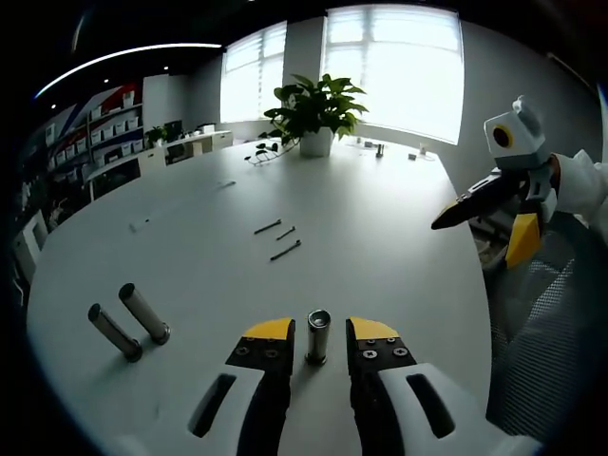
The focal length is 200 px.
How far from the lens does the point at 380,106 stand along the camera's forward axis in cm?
195.8

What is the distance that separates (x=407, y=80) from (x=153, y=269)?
2.59 meters

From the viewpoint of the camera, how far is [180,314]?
0.530ft

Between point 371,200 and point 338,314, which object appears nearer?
point 338,314

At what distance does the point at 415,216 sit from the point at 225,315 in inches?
14.63

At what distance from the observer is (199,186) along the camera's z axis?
469 millimetres

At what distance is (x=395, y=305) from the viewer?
193 mm

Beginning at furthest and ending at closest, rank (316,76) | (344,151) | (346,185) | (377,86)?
(316,76) > (377,86) > (344,151) > (346,185)

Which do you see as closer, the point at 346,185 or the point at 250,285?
the point at 250,285

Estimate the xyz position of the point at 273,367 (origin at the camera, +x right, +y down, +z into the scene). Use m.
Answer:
(-0.018, 0.055, 0.068)

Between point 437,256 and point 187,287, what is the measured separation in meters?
0.34

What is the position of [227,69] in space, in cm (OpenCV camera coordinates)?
(-180.5, -328.4, 277.7)

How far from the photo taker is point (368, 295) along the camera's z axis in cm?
20.5

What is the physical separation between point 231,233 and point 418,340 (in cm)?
28.6

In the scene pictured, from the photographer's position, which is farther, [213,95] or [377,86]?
[213,95]

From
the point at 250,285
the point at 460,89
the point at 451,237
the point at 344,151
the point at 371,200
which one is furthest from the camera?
the point at 460,89

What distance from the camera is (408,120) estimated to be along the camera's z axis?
6.154ft

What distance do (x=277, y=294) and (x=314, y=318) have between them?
0.10 meters

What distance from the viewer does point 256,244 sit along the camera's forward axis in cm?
27.3

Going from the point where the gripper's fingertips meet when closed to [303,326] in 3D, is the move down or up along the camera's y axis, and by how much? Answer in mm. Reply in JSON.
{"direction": "down", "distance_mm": 28}

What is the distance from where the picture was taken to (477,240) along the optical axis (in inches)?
65.14

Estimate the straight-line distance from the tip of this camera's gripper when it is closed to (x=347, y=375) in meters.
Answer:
0.06

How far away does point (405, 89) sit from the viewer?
5.595 feet

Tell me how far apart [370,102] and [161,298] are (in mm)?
2573

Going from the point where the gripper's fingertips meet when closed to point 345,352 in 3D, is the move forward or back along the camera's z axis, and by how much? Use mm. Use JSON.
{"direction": "forward", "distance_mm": 33}

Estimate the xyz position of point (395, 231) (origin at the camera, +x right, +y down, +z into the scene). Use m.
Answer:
(0.132, -0.002, 0.321)

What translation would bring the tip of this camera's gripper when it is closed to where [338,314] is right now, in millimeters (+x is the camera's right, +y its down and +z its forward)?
(18, 22, 68)
